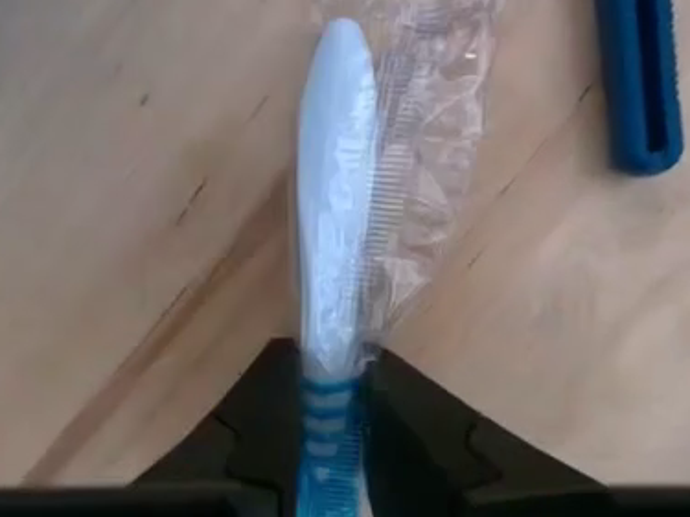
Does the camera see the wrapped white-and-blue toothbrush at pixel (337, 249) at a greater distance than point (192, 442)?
Yes
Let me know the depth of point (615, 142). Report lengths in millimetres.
From where the picture was taken, point (615, 142) is about 117 mm away.
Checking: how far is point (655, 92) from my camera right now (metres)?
Point (655, 92) sits 0.11 m from the camera.
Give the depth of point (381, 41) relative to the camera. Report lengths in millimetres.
From the lens, point (381, 41) is about 108 mm away.
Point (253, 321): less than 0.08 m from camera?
No
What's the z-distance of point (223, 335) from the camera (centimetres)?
The depth of point (223, 335) is 11 cm.
